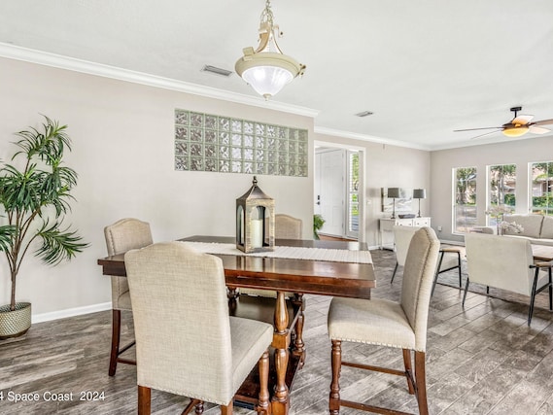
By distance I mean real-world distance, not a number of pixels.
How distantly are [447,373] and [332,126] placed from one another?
4.47m

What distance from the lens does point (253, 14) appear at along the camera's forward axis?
2.13 metres

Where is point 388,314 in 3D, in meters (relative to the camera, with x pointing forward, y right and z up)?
(1.65, 0.63, -0.60)

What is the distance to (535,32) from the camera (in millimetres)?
2317

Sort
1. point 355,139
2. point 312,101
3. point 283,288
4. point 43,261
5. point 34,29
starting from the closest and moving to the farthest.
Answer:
point 283,288, point 34,29, point 43,261, point 312,101, point 355,139

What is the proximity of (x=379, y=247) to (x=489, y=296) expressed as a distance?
10.3ft

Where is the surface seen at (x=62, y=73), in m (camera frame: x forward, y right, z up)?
(2.87, -2.06, 1.29)

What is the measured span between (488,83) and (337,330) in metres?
3.45

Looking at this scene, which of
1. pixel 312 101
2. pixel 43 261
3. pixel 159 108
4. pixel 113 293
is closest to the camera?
pixel 113 293

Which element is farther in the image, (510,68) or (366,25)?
(510,68)

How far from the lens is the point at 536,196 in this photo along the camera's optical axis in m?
5.96

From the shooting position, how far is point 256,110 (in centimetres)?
401

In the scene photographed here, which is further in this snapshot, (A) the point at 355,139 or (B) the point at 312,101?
(A) the point at 355,139

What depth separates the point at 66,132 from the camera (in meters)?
2.89

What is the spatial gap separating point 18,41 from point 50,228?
1633 mm

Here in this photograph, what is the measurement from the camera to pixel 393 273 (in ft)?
13.7

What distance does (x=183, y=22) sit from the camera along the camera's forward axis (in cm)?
225

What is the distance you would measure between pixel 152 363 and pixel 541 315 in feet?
12.0

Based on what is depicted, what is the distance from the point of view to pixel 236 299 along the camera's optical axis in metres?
2.11

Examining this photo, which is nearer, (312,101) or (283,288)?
(283,288)

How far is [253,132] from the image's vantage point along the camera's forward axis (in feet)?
13.1

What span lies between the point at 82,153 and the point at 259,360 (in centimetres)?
270

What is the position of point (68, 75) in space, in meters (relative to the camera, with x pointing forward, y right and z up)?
(2.89, -2.02, 1.28)
